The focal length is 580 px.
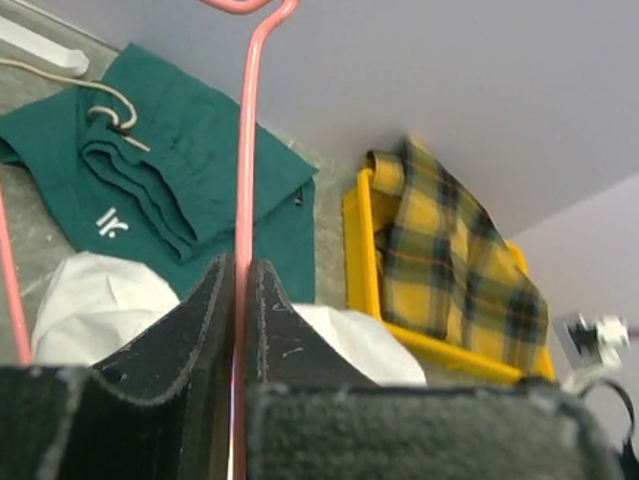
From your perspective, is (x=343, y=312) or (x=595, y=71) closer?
(x=343, y=312)

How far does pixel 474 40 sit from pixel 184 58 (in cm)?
37.0

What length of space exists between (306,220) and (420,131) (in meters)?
0.228

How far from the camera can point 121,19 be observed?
0.672 meters

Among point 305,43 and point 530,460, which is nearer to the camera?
point 530,460

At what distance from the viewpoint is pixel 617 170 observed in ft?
3.142

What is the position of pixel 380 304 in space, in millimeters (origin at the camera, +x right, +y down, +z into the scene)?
(78, 83, 770)

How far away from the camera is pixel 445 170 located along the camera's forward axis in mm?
883

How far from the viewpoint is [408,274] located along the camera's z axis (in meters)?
0.795

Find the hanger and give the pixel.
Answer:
(246, 125)

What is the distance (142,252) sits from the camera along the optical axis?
58.3 centimetres

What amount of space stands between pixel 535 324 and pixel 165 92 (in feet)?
2.116

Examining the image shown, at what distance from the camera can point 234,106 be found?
29.53 inches

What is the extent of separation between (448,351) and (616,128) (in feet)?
1.386

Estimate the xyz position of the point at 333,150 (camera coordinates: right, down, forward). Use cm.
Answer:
(2.1, -13.8, 89.0)

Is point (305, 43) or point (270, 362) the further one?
point (305, 43)

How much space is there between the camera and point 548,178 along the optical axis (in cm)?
97.4

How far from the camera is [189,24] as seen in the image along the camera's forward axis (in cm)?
68.4
